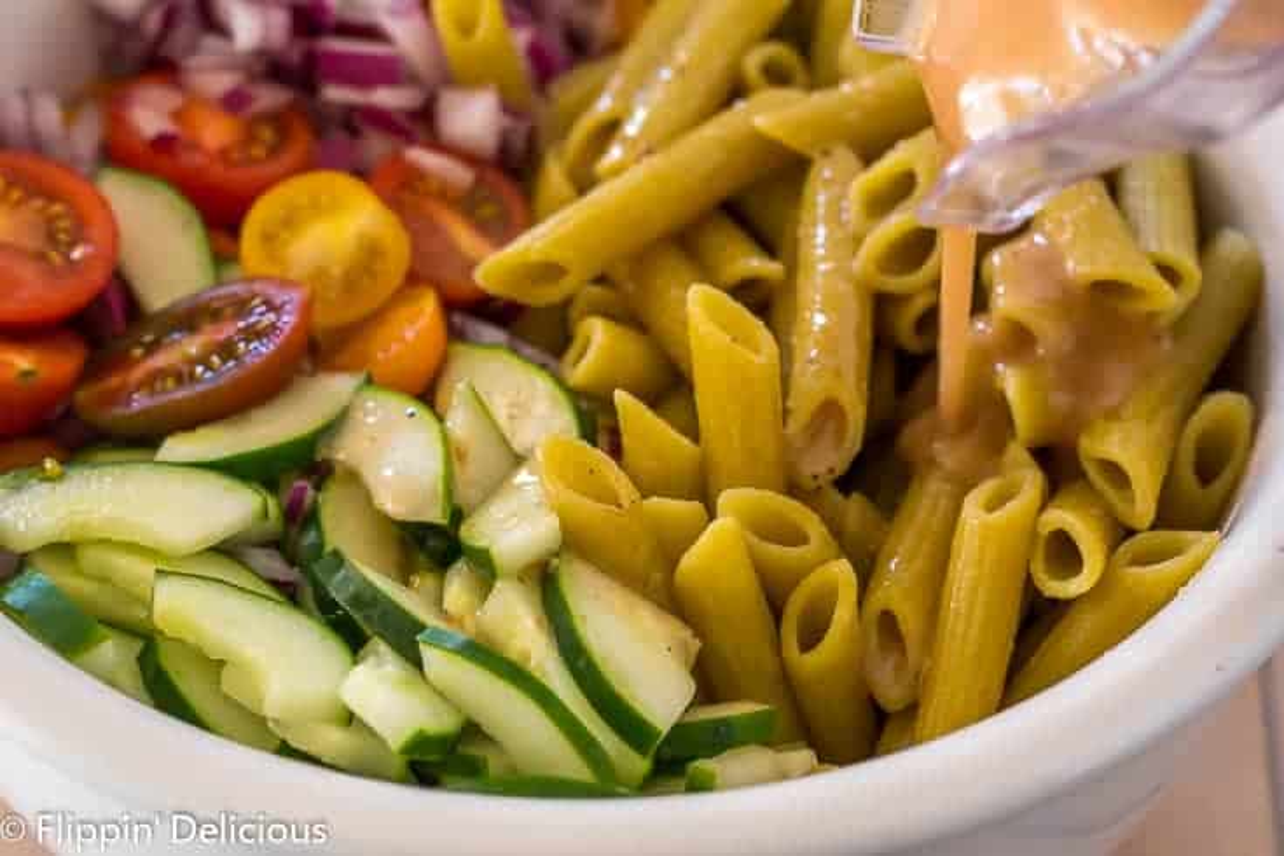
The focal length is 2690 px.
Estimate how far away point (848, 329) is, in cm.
34.1
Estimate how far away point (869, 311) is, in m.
0.345
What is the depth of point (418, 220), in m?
0.388
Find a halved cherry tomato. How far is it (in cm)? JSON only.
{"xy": [198, 360], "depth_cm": 34.8}
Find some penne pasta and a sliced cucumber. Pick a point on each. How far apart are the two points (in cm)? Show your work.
Penne pasta: pixel (827, 332), depth ≈ 34.0 cm
Sliced cucumber: pixel (268, 430), depth ≈ 33.6 cm
Offset in the image plane ≈ 7.1 cm
Depth offset = 34.0 - 33.6 = 0.4 cm
Total distance = √(offset in the image plane² + depth offset²) = √(7.1² + 0.4²) = 7.1 cm
